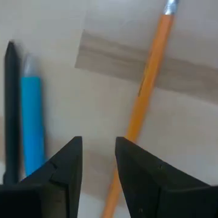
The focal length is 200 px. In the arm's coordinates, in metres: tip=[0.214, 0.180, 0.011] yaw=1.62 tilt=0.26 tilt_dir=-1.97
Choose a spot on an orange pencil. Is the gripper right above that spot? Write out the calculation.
Orange pencil: at (143, 91)
Going straight down, the gripper lands at: (105, 127)
Gap right in the picture ≈ 0.022 m
Gap up in the picture ≈ 0.026 m
Picture right, in the arm's axes = (cos(yaw), sin(yaw)) = (cos(1.62), sin(1.62)) = (-0.049, 0.999)
Picture up, in the arm's axes = (-sin(yaw), cos(yaw)) = (-0.999, -0.049)
Move = gap right * picture right + gap up * picture up = 0.022 * (-0.049, 0.999) + 0.026 * (-0.999, -0.049) = (-0.027, 0.021) m
Target = tip + move = (0.214, 0.180) + (-0.027, 0.021) = (0.187, 0.201) m
Distance to move = sqrt((-0.027)^2 + 0.021^2) = 0.034 m
Lined up (within 0.02 m)? 0.034 >= 0.02, so no
